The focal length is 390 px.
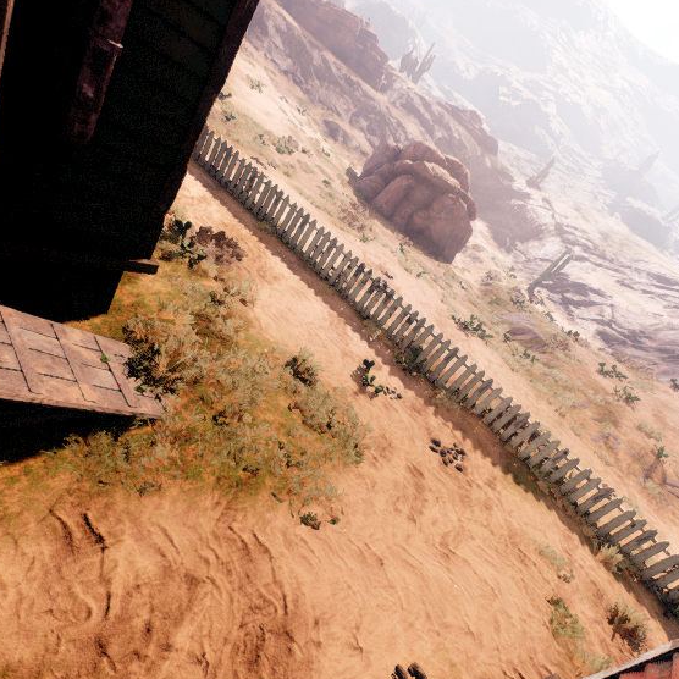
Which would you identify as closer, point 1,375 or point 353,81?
point 1,375

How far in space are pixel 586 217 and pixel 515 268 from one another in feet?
84.9

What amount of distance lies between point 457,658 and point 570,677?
1.78 m

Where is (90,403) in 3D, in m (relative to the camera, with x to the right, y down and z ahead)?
(-2.10, 0.56, 3.39)

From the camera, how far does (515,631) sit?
421 centimetres

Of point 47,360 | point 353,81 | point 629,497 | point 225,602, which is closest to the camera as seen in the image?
point 225,602

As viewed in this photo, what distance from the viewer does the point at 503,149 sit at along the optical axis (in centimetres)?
6909

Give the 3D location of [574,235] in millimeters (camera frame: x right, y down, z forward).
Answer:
(29983, -13142, 49173)

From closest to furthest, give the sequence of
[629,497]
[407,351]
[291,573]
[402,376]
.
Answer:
[291,573]
[402,376]
[407,351]
[629,497]

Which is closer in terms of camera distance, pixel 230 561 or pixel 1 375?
pixel 1 375

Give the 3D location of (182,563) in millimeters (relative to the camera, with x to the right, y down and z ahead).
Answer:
(-1276, 1840, 3161)

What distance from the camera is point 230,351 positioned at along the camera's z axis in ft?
18.5

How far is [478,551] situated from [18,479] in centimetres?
516

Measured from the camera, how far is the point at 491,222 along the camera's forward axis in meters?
50.2

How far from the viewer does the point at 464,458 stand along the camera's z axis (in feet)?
23.4

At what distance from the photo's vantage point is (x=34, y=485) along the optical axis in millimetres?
3026

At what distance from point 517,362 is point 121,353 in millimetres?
13693

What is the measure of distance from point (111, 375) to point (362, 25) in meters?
54.7

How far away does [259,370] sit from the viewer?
5517 millimetres

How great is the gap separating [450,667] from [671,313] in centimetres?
4827

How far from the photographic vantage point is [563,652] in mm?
4435

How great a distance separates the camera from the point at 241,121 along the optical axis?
20097mm

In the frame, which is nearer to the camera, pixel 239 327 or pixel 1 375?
pixel 1 375
